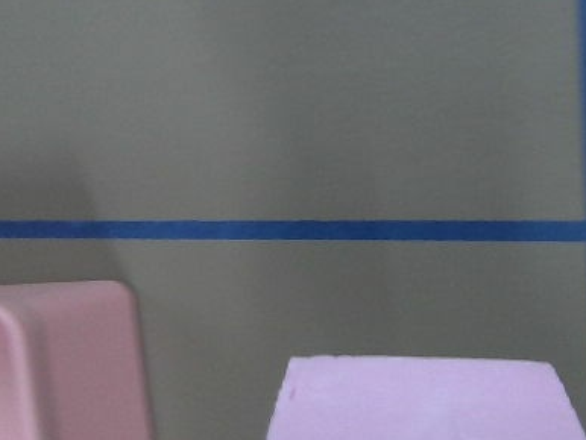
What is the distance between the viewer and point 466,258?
336 millimetres

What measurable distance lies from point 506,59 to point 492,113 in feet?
0.09

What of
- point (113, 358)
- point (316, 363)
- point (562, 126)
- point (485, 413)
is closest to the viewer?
point (485, 413)

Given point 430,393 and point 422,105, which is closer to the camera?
point 430,393

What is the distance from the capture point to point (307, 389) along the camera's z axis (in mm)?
161

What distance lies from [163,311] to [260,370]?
2.40 inches

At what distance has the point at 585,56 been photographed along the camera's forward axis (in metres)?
0.31

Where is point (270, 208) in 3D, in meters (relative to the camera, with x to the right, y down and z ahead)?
(-0.011, -0.006, 0.362)

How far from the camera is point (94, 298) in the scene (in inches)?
13.87

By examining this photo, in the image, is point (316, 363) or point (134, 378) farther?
point (134, 378)

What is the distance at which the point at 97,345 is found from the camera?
0.34 m

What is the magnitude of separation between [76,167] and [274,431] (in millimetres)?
278

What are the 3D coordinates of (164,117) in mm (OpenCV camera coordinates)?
(-67, -54, 373)

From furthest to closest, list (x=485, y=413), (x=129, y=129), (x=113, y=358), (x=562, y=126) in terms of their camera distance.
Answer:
1. (x=129, y=129)
2. (x=113, y=358)
3. (x=562, y=126)
4. (x=485, y=413)

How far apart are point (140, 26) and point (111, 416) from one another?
195 mm

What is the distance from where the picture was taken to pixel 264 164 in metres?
0.36

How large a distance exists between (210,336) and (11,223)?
0.13 m

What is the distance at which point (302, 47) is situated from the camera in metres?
0.35

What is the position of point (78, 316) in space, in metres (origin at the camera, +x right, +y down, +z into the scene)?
(-0.096, 0.043, 0.329)

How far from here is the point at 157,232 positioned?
381 mm

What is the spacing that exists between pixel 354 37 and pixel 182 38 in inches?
3.58

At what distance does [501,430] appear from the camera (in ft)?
0.48

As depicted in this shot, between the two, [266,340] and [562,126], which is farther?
[266,340]
